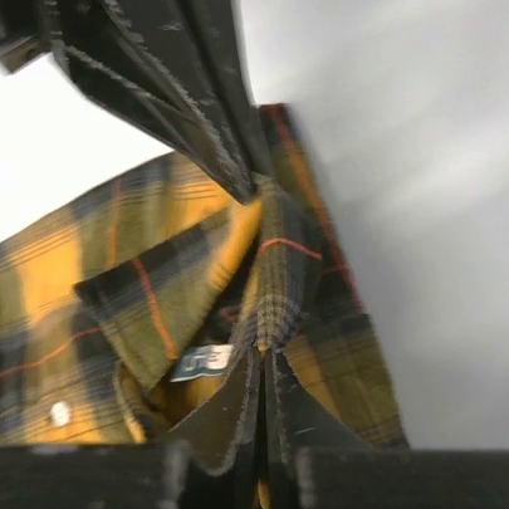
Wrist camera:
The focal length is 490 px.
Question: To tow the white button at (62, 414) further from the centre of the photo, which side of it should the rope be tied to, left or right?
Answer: Left

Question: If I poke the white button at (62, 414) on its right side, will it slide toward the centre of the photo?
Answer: No

